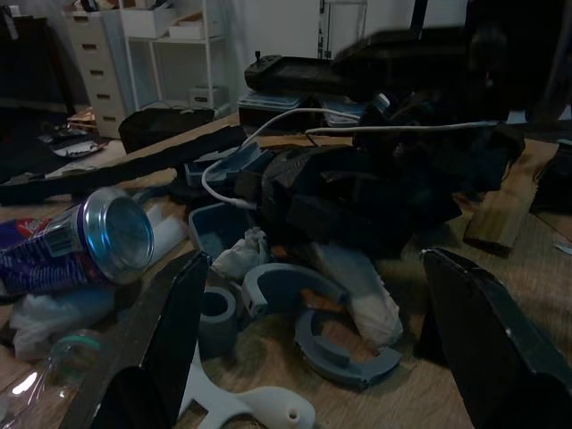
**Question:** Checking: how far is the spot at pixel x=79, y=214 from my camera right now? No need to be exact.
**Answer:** 21 cm from the camera.

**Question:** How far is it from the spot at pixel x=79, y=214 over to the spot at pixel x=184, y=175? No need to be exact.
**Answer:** Estimated: 16 cm.

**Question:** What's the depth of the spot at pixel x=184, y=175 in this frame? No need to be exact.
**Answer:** Somewhere near 36 cm.

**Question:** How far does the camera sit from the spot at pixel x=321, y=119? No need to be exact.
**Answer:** 51 cm from the camera.

